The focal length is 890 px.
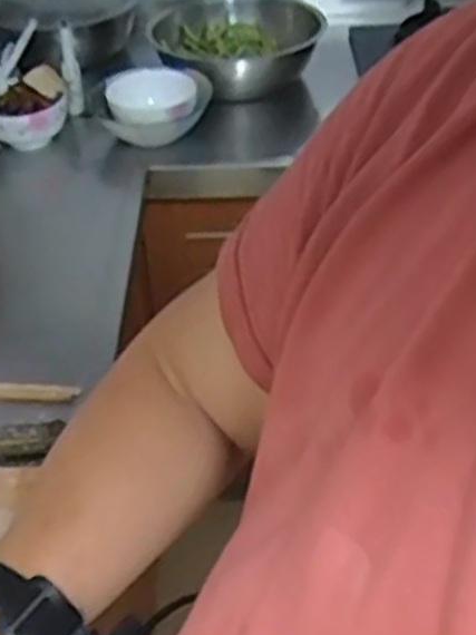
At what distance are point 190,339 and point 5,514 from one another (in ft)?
1.066

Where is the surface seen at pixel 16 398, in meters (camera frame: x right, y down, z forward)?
(-0.214, 0.078, 0.850)

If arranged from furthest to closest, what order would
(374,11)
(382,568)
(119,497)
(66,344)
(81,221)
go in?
(374,11) > (81,221) > (66,344) > (119,497) > (382,568)

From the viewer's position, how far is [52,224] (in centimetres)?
115.0

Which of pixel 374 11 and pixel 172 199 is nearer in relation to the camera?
pixel 172 199

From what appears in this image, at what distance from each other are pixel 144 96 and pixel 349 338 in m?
1.027

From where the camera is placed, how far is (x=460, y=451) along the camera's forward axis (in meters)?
0.222

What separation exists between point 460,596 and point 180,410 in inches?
9.58

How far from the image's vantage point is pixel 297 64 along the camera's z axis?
4.495 feet

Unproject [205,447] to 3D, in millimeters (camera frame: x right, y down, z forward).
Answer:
(-17, 66, 452)

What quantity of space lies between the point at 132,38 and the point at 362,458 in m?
1.387

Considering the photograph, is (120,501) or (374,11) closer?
(120,501)

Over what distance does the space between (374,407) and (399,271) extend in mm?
41

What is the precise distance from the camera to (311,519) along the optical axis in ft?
0.872

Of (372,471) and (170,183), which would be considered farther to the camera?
(170,183)

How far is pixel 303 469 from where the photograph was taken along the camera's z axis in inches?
11.19

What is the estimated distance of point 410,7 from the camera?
1.620 metres

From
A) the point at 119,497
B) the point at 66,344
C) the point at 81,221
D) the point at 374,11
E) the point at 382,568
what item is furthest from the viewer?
the point at 374,11

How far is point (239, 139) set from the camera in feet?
4.321

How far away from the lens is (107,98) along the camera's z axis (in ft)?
4.021

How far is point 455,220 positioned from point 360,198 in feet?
0.130

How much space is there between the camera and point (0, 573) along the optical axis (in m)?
0.420

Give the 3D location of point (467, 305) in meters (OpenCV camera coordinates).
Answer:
(0.058, -0.003, 0.228)
